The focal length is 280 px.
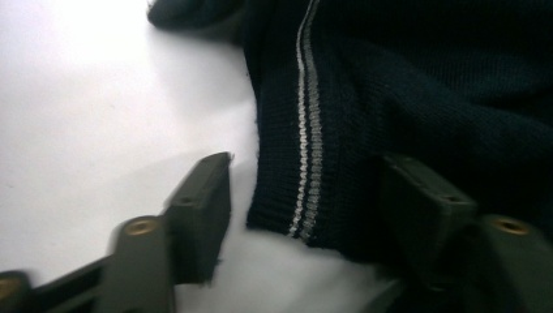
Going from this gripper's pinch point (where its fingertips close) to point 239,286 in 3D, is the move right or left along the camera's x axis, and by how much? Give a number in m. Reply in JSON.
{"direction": "left", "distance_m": 0.023}

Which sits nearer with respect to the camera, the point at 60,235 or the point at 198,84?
the point at 60,235

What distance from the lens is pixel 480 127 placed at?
0.286ft

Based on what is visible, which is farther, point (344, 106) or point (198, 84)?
point (198, 84)

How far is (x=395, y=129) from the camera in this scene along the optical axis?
93 mm

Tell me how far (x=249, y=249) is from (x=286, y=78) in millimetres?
62

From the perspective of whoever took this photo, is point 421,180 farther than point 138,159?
No

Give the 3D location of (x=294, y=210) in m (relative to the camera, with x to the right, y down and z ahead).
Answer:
(0.006, 0.017, 0.088)

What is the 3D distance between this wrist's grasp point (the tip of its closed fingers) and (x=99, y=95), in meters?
0.089

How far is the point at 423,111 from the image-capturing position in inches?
3.49

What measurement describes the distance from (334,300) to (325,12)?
0.335ft

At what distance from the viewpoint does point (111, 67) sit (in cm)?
12.0

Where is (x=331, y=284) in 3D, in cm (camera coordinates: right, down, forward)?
(2.0, 4.5, 9.9)

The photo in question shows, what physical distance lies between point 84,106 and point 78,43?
0.106 feet

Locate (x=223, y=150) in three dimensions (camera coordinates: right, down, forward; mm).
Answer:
(-21, -2, 112)

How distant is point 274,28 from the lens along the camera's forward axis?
0.109 metres

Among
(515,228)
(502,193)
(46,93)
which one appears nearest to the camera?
(515,228)

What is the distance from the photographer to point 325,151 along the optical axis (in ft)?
0.292

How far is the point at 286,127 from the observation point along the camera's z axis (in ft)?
0.309

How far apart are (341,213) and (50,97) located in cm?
12.1

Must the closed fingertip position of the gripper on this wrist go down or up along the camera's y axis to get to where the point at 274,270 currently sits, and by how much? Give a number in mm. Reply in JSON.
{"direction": "down", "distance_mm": 33}

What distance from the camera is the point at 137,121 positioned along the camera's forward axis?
0.113m

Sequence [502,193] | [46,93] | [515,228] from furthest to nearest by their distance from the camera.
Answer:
[46,93]
[502,193]
[515,228]

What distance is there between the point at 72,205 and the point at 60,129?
31 millimetres

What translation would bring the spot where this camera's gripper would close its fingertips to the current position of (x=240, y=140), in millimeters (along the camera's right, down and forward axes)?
(-25, -13, 1)

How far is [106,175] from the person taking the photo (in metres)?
0.104

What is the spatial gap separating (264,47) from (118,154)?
70 millimetres
